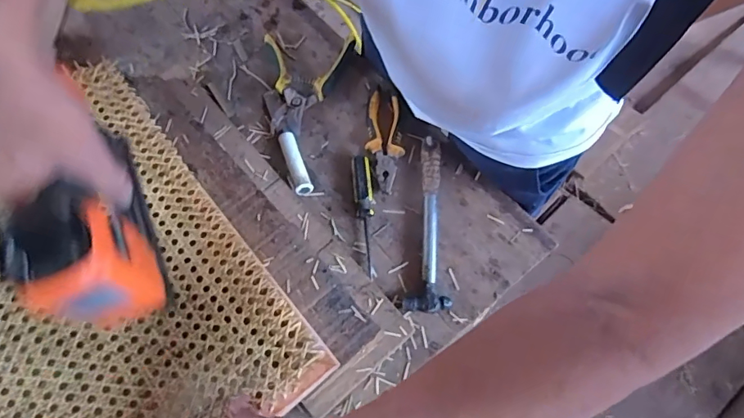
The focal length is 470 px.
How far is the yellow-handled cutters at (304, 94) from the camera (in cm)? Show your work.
Edges: (274, 38), (274, 134)
Physical size across the view: about 14.2 cm
Size in the image = 134 - 38 = 96 px
Depth = focal length * physical size / size in the image = 470 * 14.2 / 96 = 69.5 cm
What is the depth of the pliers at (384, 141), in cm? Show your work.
Edges: (377, 87), (390, 194)
Physical size across the view: about 14.9 cm
Size in the image = sqrt((390 - 377)^2 + (194 - 87)^2) = 108 px
Depth = focal length * physical size / size in the image = 470 * 14.9 / 108 = 64.8 cm
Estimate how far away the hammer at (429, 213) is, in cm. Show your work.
Edges: (426, 136), (426, 313)
Physical size across the view: about 22.9 cm
Size in the image = 313 - 136 = 177 px
Depth = focal length * physical size / size in the image = 470 * 22.9 / 177 = 60.8 cm
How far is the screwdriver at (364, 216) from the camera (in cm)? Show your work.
Edges: (360, 154), (372, 277)
Physical size across the view: about 16.3 cm
Size in the image = sqrt((372 - 360)^2 + (277 - 154)^2) = 124 px
Depth = focal length * physical size / size in the image = 470 * 16.3 / 124 = 61.8 cm
